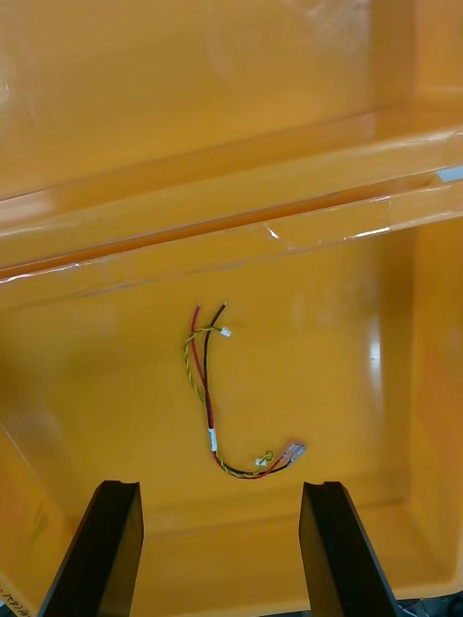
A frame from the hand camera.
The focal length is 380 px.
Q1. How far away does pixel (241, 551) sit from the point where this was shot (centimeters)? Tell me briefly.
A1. Pixel (241, 551) has a depth from the camera of 32.7 cm.

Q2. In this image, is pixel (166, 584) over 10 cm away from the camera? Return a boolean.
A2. True

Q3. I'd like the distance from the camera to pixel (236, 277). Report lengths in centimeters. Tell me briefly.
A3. The depth of pixel (236, 277) is 22.7 cm.

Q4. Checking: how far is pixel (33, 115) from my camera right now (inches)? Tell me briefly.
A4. The distance between the lens and pixel (33, 115) is 7.3 in.

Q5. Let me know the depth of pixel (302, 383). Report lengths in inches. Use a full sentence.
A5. From where the picture was taken, pixel (302, 383) is about 10.5 in away.

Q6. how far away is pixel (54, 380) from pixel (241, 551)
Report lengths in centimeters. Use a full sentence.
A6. In the real scene, pixel (241, 551) and pixel (54, 380) are separated by 21.9 cm, point to point.

